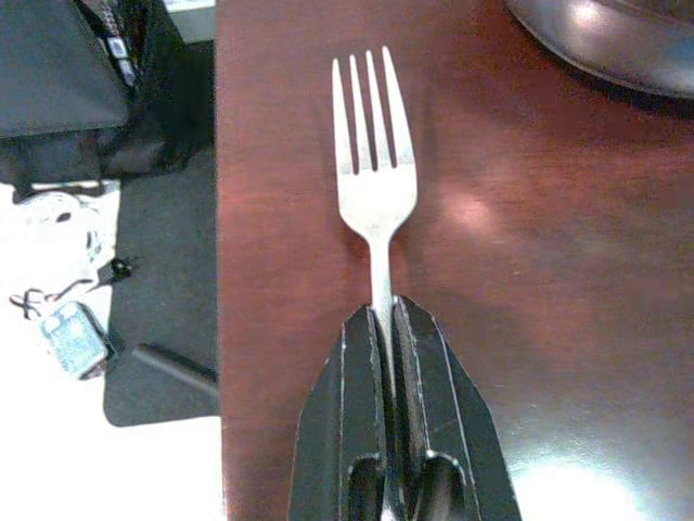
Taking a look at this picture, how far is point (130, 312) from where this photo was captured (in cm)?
74.0

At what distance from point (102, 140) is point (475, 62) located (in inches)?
28.51

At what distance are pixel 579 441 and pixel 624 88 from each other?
0.108 meters

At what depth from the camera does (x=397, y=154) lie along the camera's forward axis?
0.122 metres

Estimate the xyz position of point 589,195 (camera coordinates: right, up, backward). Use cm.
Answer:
(6.9, 1.8, -12.7)

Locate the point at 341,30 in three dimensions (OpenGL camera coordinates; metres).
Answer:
(-0.004, 0.081, -0.155)

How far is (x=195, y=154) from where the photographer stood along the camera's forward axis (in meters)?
0.817

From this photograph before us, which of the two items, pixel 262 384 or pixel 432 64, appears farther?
pixel 432 64

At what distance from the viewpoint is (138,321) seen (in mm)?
735

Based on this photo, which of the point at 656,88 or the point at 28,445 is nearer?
the point at 656,88

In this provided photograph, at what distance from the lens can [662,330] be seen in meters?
0.112

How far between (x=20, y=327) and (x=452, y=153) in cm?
86.6

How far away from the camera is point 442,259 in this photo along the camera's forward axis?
0.123 meters

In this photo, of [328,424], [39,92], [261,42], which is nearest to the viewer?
[328,424]

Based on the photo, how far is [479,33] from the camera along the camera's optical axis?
0.149 m

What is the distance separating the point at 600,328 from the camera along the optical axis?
0.371 feet

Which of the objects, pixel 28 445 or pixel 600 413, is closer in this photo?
pixel 600 413

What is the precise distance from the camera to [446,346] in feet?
0.285

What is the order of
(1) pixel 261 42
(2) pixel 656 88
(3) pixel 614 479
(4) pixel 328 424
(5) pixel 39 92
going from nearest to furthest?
(4) pixel 328 424 → (3) pixel 614 479 → (2) pixel 656 88 → (1) pixel 261 42 → (5) pixel 39 92

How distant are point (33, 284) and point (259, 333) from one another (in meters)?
0.828

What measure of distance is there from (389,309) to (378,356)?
0.019m

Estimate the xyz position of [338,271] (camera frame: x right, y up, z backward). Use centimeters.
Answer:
(-0.4, -0.4, -12.4)

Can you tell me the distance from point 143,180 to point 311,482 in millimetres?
849
